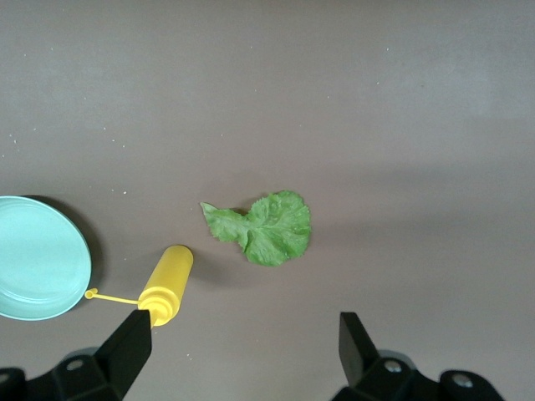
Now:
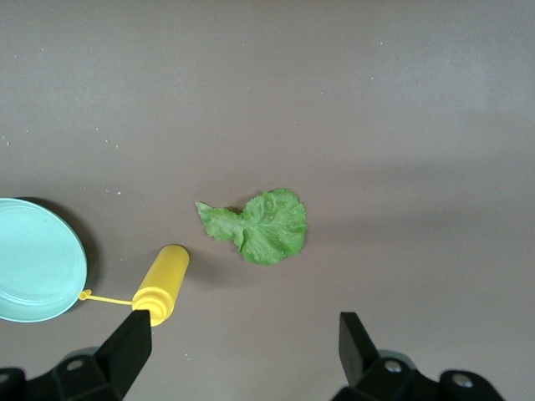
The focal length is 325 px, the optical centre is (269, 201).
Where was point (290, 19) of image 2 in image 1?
[298, 23]
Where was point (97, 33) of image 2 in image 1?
[107, 34]
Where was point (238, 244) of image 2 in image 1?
[242, 245]
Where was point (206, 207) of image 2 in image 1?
[212, 208]
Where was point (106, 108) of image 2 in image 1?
[114, 108]
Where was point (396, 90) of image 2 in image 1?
[401, 95]
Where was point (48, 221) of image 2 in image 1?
[53, 220]
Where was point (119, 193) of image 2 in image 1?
[124, 192]
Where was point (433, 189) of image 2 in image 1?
[436, 193]
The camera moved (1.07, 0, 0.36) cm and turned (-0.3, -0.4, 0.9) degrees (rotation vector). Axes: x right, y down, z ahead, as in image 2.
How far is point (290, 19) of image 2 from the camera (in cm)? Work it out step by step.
Same point in image 1: (298, 23)
Lens distortion: small
Without the rotation = (298, 23) rotated by (0.3, 0.4, -0.9) degrees = (298, 20)
Shift in x = 298 - 290 = 8 px, too small to triangulate
Estimated depth ≈ 42.6 cm
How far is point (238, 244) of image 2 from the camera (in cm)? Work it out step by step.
Same point in image 1: (242, 245)
Lens distortion: small
Without the rotation = (242, 245) rotated by (0.3, 0.4, -0.9) degrees = (245, 244)
Shift in x = 245 - 238 = 7 px, too small to triangulate
Estimated depth ≈ 49.0 cm
